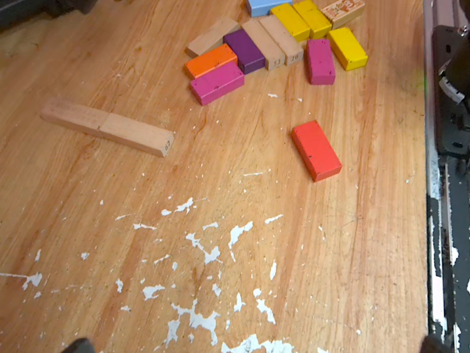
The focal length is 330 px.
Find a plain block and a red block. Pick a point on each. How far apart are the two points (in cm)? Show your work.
Plain block: pixel (213, 85), depth ≈ 38.5 cm
Red block: pixel (322, 162), depth ≈ 33.8 cm
Offset across the image ≈ 14.7 cm
Depth offset = 38.5 − 33.8 = 4.7 cm
Distance = √(offset across the image² + depth offset²) = √(14.7² + 4.7²) = 15.4 cm
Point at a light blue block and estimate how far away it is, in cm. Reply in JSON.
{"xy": [264, 1], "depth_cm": 46.0}
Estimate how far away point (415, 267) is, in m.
0.30
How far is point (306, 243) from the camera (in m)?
0.31
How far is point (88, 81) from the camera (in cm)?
40.3
